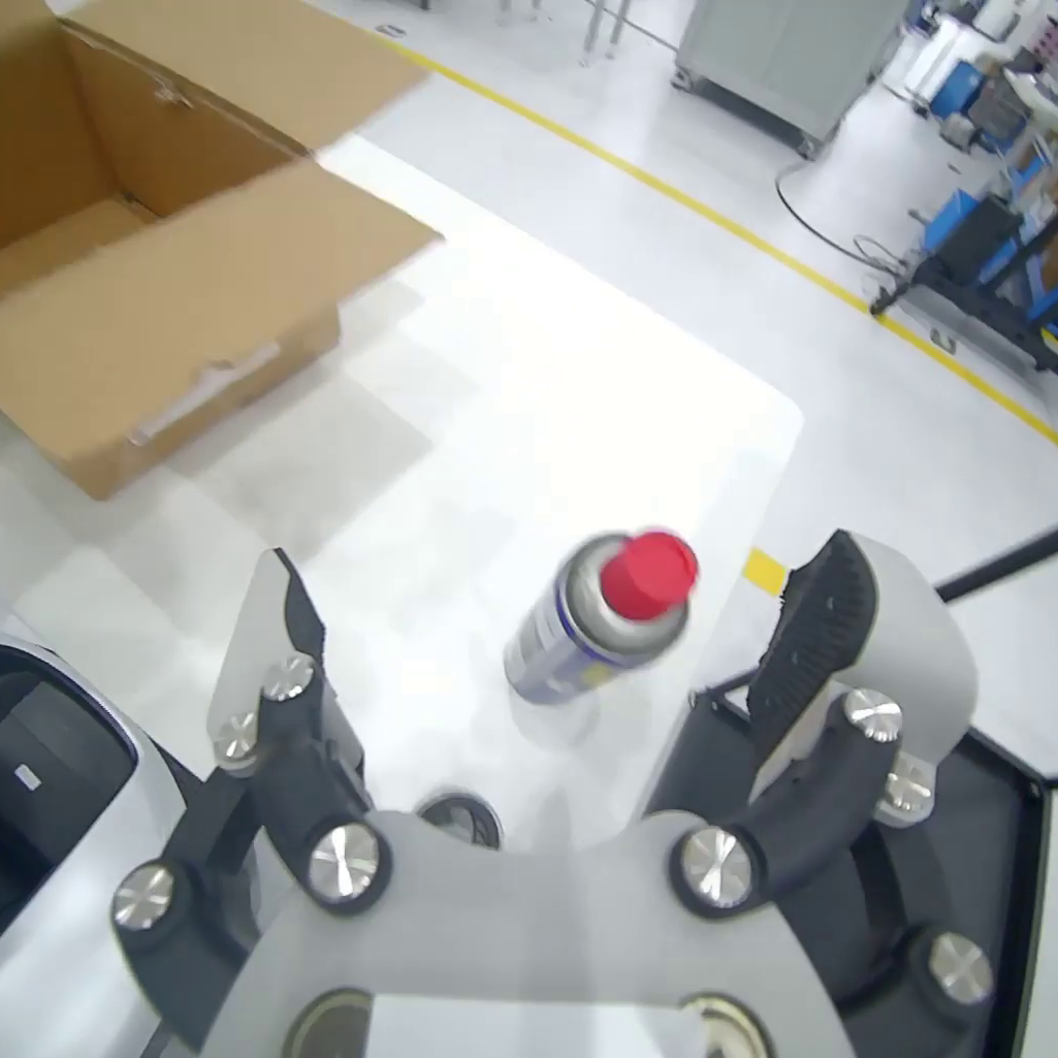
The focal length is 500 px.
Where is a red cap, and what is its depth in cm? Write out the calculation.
Pixel: (650, 574)
Edges: (616, 610), (685, 542)
Size in the image = sqrt((685 - 616)^2 + (610 - 542)^2) = 97 px
Real size ≈ 4.0 cm
Distance from the camera = focal length * real size / size in the image = 500 * 4.0 / 97 = 20.6 cm
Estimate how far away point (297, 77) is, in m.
0.335
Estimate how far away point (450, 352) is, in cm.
47.8
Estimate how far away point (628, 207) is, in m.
1.895
